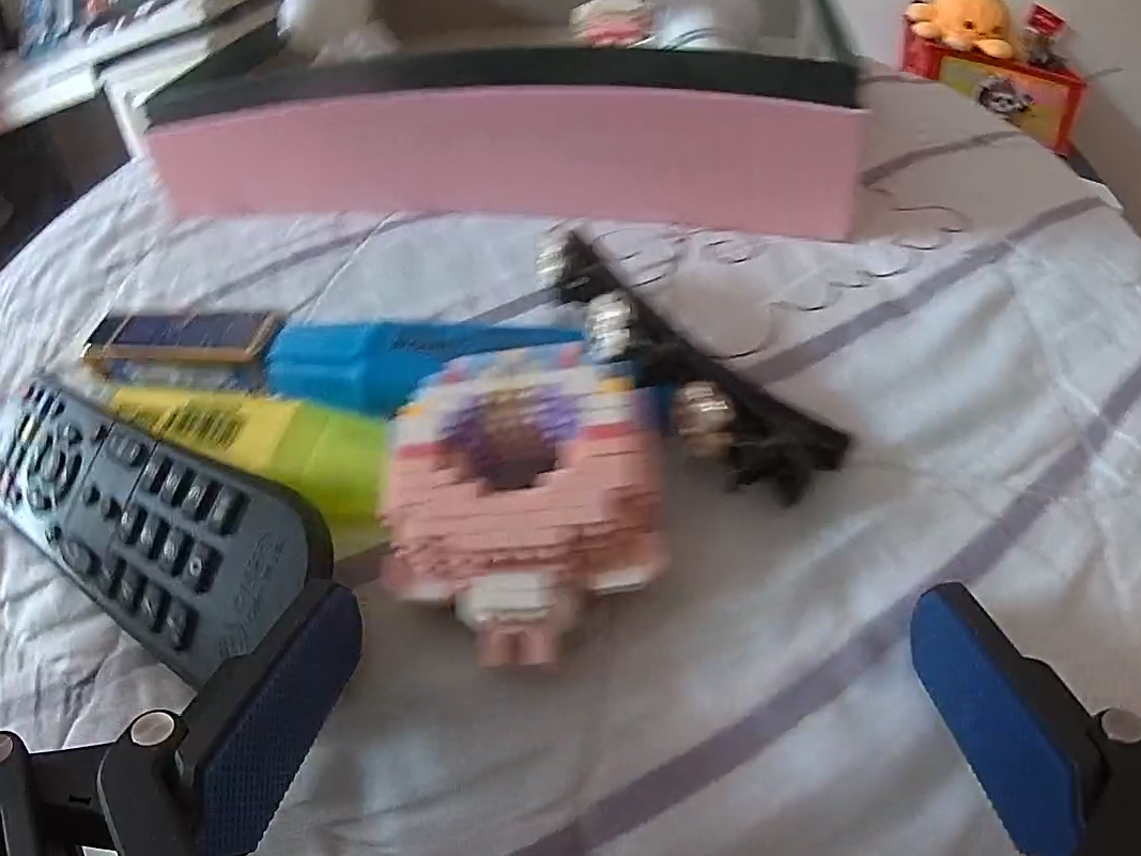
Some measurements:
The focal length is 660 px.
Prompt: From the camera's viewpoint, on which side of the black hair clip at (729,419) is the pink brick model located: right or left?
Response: left

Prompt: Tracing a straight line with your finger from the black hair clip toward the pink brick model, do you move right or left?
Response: left

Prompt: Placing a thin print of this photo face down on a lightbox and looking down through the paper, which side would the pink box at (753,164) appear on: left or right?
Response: left

